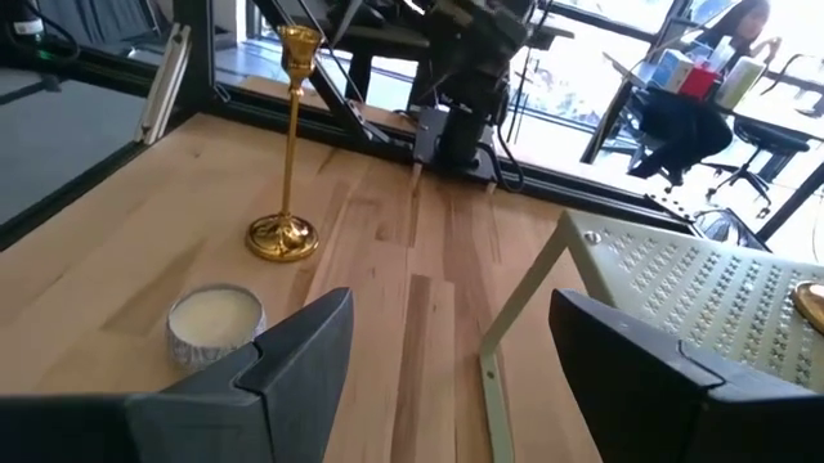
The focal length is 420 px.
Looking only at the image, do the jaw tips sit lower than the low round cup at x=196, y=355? No
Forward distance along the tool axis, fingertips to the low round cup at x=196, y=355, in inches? 4.7 in
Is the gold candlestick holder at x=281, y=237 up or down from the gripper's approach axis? Down
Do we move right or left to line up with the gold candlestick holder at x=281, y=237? Left
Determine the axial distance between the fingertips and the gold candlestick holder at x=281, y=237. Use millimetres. 263 mm
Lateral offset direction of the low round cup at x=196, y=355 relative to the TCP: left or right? Left
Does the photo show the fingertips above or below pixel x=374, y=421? Above
